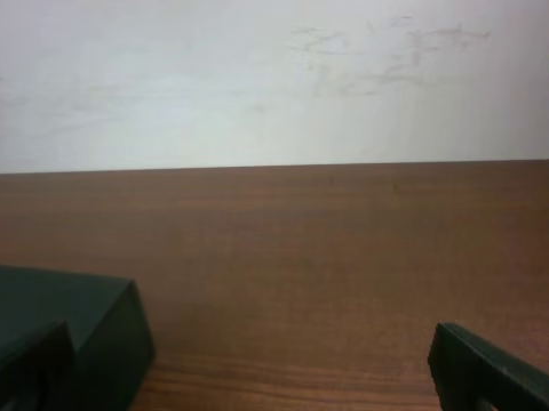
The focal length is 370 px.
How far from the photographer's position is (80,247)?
0.448 meters

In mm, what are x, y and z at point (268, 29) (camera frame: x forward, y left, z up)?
(539, 10, 258)

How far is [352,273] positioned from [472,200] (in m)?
0.228

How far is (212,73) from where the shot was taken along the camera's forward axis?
0.575m

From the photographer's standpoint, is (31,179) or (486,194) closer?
(486,194)

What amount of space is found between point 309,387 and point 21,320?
20.4cm

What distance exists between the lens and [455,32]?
20.71 inches

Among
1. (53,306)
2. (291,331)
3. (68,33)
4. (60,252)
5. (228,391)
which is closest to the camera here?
(53,306)

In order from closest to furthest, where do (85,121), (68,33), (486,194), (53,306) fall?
(53,306) → (486,194) → (68,33) → (85,121)

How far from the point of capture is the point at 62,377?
8.8 centimetres

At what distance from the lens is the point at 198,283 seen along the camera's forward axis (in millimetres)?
380

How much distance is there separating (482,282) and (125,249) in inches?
15.18

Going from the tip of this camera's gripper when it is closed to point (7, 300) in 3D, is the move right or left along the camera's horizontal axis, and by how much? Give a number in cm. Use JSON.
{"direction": "left", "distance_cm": 18.1}

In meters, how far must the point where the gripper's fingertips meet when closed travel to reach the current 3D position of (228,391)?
0.208

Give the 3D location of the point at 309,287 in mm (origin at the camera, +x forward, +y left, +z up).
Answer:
(367, -33, -80)

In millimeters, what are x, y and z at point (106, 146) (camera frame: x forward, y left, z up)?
(648, 302, 106)

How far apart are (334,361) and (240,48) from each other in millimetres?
455

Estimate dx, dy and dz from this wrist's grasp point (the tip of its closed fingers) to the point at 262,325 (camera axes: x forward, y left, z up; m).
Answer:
(0.232, 0.005, -0.072)

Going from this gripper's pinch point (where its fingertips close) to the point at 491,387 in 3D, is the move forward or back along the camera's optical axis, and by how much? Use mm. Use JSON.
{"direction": "back", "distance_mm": 21}

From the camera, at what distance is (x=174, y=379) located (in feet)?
0.928

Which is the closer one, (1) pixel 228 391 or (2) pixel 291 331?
(1) pixel 228 391

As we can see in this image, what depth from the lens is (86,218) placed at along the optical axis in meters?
0.513

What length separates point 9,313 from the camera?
0.773ft

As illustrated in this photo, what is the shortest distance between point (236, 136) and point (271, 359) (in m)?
0.410

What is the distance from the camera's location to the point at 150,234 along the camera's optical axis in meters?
0.468

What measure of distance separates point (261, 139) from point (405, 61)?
0.807ft
